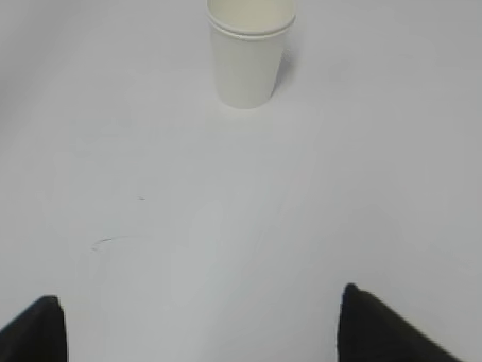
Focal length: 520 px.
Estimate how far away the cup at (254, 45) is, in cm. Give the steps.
Actual span ≈ 6.2 cm
Opposite edges: (211, 45), (285, 45)
Span in the image = 285 − 211 = 74 px
Depth = focal length × actual span ÷ span in the image = 520 × 6.2 ÷ 74 = 43.6 cm
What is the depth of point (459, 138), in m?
0.459
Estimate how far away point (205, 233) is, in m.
0.402
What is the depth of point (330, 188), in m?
0.427
